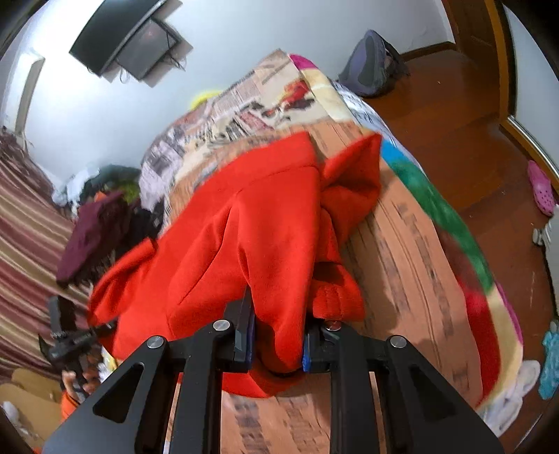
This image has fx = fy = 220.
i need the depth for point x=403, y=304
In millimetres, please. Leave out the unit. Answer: 111
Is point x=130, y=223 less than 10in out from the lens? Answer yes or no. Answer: no
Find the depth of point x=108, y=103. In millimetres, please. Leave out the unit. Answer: 999
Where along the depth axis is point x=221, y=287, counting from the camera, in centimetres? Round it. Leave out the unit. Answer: 11
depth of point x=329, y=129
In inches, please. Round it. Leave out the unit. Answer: 10
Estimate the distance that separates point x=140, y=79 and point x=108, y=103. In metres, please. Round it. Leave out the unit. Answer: 0.36
